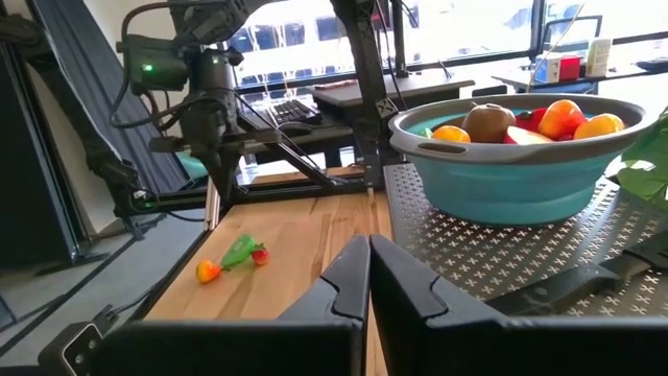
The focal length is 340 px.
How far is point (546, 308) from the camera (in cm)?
17.8
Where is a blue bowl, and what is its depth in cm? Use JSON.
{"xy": [495, 184], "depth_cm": 23.4}
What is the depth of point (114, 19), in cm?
276.8
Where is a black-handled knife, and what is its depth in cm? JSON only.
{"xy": [550, 296], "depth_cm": 18.2}
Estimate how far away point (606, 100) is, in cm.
28.8
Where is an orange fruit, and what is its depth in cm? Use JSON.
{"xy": [449, 134], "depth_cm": 24.3}
